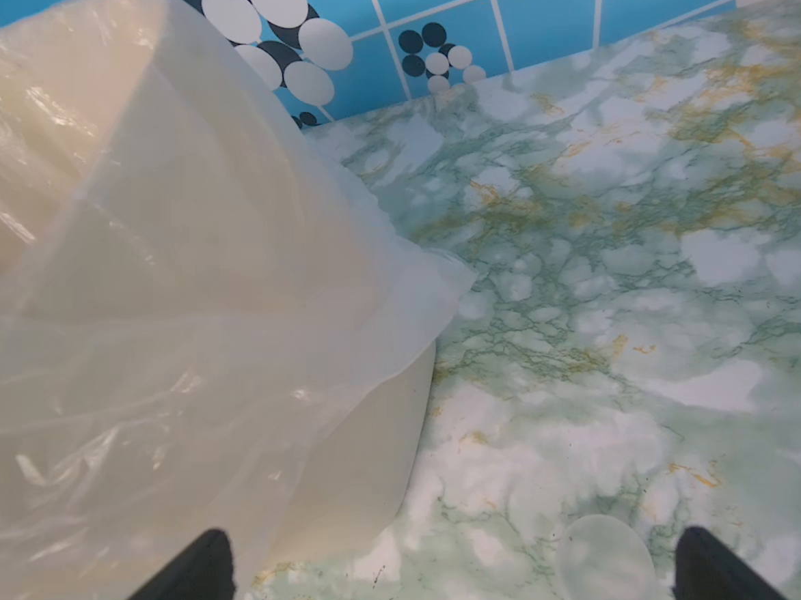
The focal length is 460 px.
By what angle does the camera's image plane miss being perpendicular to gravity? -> approximately 36°
